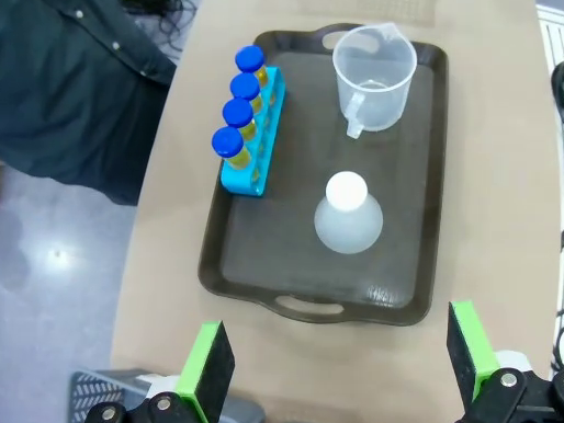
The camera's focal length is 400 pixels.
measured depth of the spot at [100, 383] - 43.7 cm
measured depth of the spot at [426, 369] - 44.2 cm
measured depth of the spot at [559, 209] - 45.3 cm
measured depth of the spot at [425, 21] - 55.7 cm
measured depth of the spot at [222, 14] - 62.7 cm
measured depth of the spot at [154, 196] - 56.4 cm
